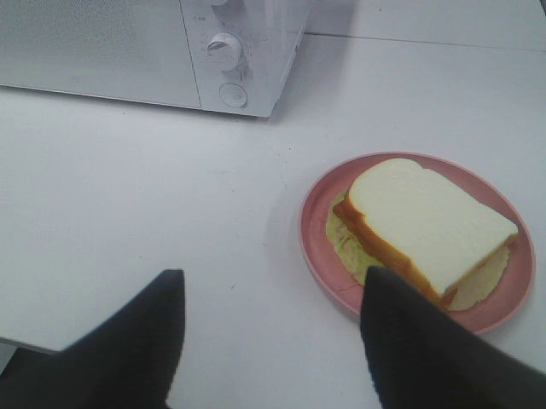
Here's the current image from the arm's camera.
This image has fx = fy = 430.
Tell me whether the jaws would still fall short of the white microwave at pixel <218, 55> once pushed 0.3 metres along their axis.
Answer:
yes
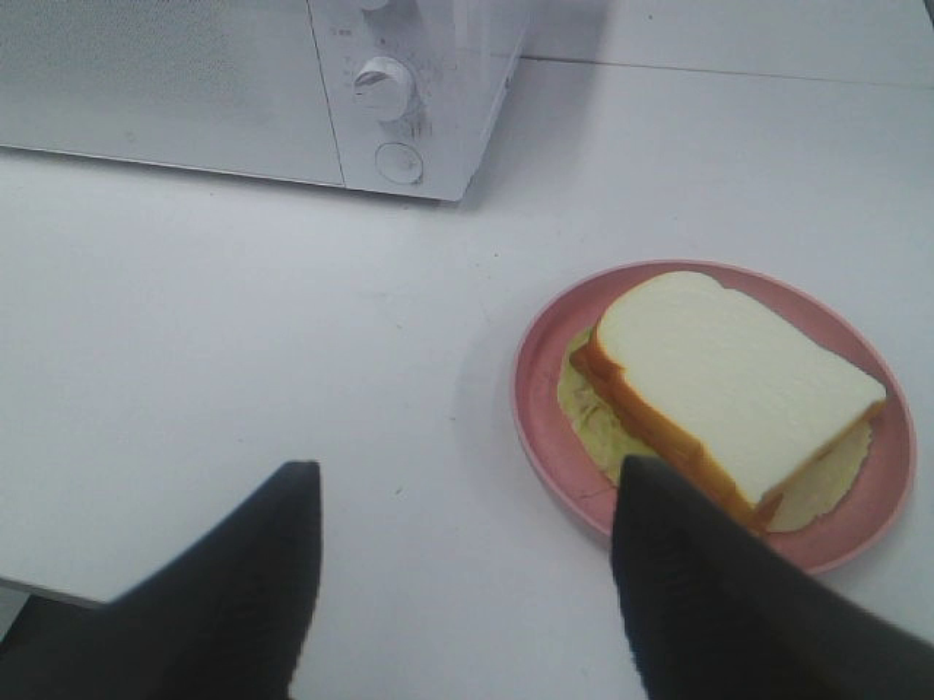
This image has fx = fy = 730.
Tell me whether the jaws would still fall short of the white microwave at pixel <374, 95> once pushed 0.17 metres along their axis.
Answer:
yes
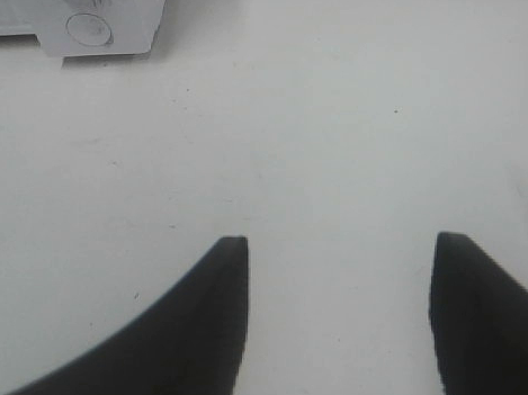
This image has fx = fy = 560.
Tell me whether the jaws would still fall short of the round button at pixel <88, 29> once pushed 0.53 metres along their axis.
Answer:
no
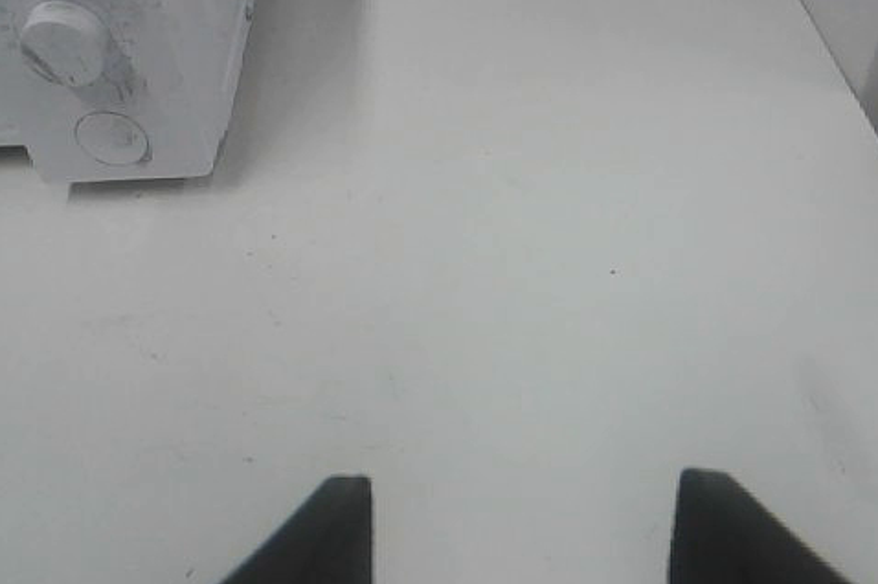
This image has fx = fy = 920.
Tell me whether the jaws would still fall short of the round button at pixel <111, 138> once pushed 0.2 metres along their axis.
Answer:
yes
